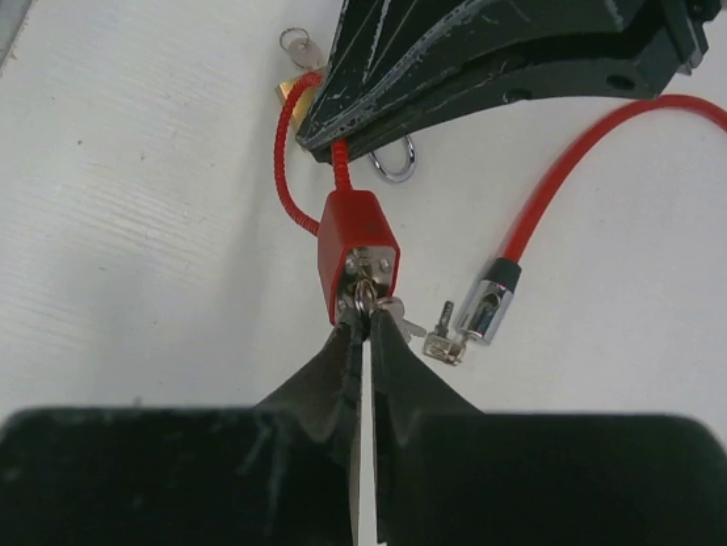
how far the spot at pixel (141, 34) from the spot at pixel (614, 209)
I need it in metres.
0.378 m

What is the distance between the camera and the spot at pixel (410, 118)? I need it in metres.
0.176 m

If I'm looking through this camera, how far away is the spot at pixel (91, 327)? I need it in metres.
0.258 m

Depth estimate for the spot at pixel (141, 34), please. I need it in metres.
0.265 m

How far back from the lens is the spot at pixel (550, 113)? I need it in metres.
0.395 m

Estimate how far from the lens the spot at pixel (200, 198) is. I need it in metres.
0.280 m

What's the z-distance of the spot at pixel (248, 200) from the camera? I need it in metres.
0.292 m

Distance of the spot at pixel (614, 209) from the lens? I need it in metres.
0.431 m

